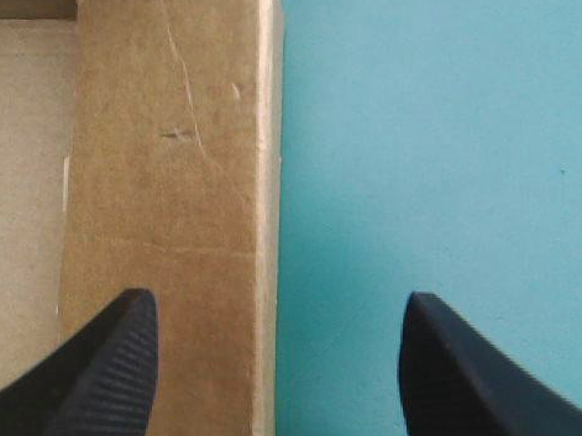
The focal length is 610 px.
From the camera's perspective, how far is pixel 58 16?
0.794ft

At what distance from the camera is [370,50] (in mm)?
261

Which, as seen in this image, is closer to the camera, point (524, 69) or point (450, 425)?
point (450, 425)

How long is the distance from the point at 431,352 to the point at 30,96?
0.22m

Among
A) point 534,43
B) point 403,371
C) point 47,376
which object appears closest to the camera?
point 47,376

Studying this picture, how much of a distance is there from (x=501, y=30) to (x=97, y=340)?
22.5 centimetres

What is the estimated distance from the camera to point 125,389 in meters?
0.10

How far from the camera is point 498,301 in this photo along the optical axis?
260 millimetres

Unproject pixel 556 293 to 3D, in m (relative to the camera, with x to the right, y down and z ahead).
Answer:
(0.109, 0.031, 0.259)

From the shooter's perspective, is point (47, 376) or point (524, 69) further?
point (524, 69)

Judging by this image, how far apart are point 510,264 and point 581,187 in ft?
0.14

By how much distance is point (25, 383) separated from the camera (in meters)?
0.09

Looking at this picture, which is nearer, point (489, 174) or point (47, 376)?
point (47, 376)

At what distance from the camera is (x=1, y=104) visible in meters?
0.26

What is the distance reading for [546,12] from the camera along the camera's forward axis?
25.8 cm

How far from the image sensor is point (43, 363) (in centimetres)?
9.0

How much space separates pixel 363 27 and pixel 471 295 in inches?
4.82

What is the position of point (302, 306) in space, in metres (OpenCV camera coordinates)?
(0.005, 0.038, 0.262)

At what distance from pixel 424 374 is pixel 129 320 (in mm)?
51

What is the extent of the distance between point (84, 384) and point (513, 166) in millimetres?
217

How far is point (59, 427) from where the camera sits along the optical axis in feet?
0.24

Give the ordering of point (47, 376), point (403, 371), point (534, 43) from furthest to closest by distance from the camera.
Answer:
point (534, 43)
point (403, 371)
point (47, 376)

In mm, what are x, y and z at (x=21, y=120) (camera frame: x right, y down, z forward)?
(-117, -42, 261)
